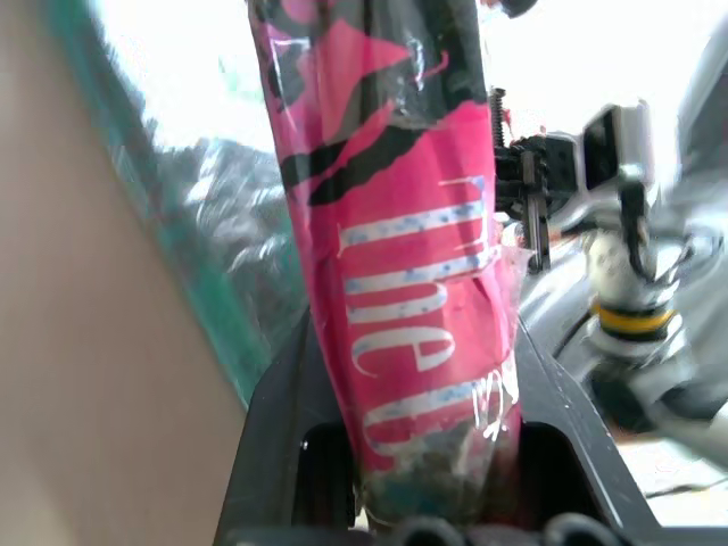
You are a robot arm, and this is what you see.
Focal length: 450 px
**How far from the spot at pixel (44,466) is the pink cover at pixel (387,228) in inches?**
4.5 in

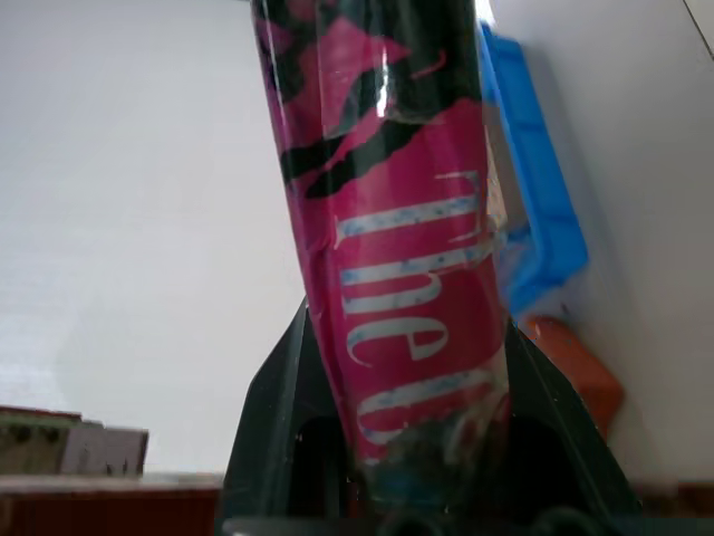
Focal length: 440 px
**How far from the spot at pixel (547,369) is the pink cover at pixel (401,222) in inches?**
1.4 in

